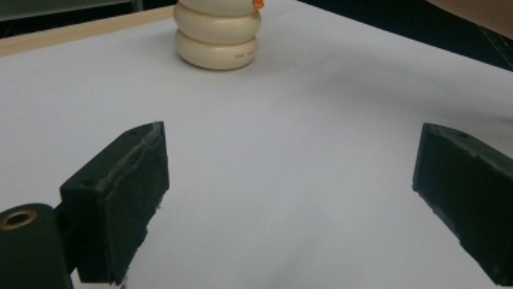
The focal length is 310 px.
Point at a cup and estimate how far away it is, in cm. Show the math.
Position in the image: (216, 14)
Edges: (174, 17), (260, 17)
Apparent span = 260 - 174 = 86 px
Physical span ~ 9.7 cm
Depth = focal length * physical span / apparent span = 310 * 9.7 / 86 = 35.0 cm
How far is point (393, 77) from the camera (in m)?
0.43
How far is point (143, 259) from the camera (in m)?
0.18
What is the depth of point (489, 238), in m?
0.07
